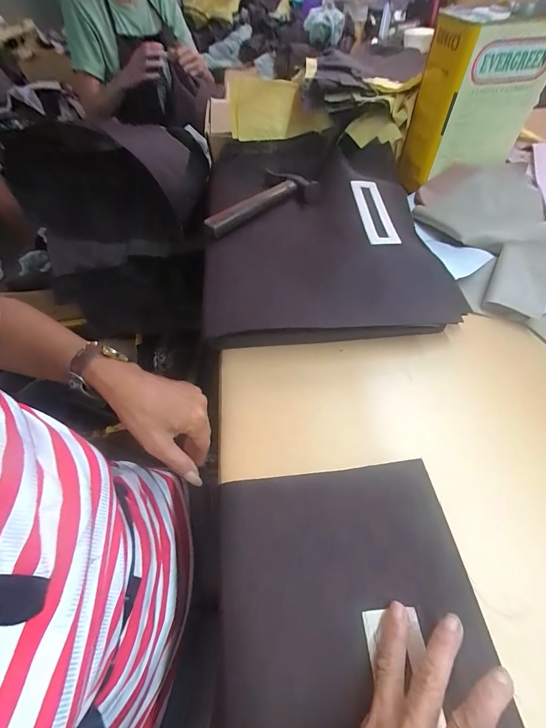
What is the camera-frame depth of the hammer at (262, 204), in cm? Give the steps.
Edges: (205, 227), (318, 182)
Actual size across the line of sight ≈ 19.6 cm
Size in pixels = √((318 − 205)² + (227 − 182)²) = 122 px
Focal length ≈ 320 px
Distance from the camera = focal length × actual size ÷ size in pixels = 320 × 19.6 ÷ 122 = 51.4 cm
